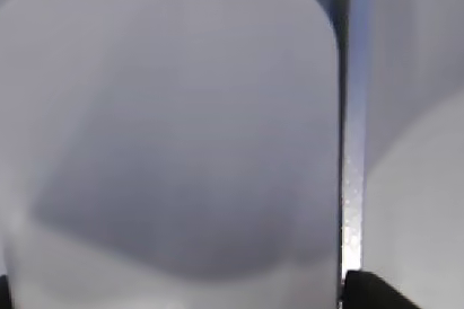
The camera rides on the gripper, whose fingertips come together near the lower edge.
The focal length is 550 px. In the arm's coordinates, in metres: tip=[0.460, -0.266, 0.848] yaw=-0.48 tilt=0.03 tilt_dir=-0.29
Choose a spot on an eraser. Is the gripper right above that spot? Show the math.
Eraser: at (165, 224)
Going straight down, the gripper lands at: (183, 307)
Gap right in the image ~ -0.004 m
Gap up in the image ~ 0.026 m
Image right, in the arm's axes = (cos(yaw), sin(yaw)) = (cos(-0.48), sin(-0.48)) = (0.887, -0.462)
Image up, in the arm's axes = (-sin(yaw), cos(yaw)) = (0.462, 0.887)
Move = gap right * image right + gap up * image up = -0.004 * (0.887, -0.462) + 0.026 * (0.462, 0.887) = (0.008, 0.025) m
New position = tip + move = (0.460, -0.266) + (0.008, 0.025) = (0.468, -0.241) m
Distance to move = sqrt(0.008**2 + 0.025**2) = 0.026 m
Lined up (within 0.02 m)? 0.026 >= 0.02, so no
